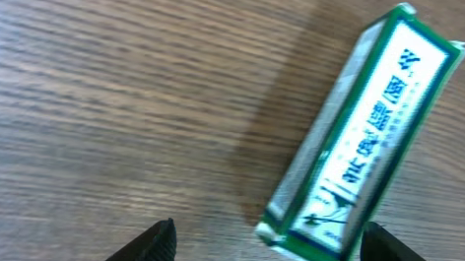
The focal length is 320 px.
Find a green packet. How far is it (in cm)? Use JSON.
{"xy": [403, 61], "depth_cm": 11.7}
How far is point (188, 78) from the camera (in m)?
0.12
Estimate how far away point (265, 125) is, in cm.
12.9
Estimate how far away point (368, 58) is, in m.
0.12
